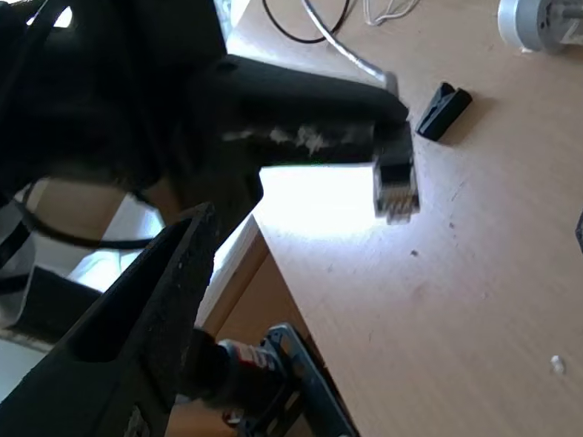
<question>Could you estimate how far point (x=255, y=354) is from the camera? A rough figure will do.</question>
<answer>Roughly 0.61 m</answer>
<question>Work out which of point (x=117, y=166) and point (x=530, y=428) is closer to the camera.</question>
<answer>Point (x=117, y=166)</answer>
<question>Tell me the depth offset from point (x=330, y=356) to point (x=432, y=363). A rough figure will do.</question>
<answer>Roughly -0.11 m</answer>
